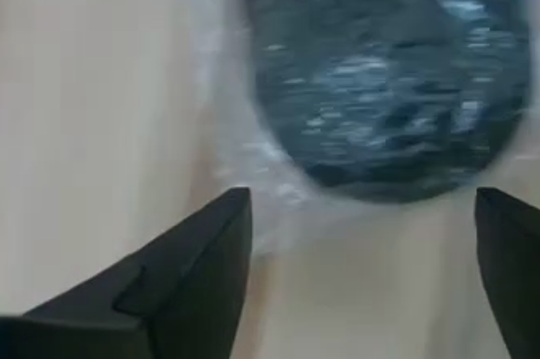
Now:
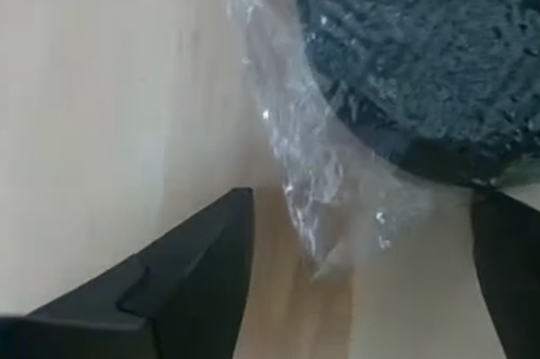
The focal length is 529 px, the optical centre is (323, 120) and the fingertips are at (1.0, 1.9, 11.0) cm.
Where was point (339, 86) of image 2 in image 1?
[275, 116]
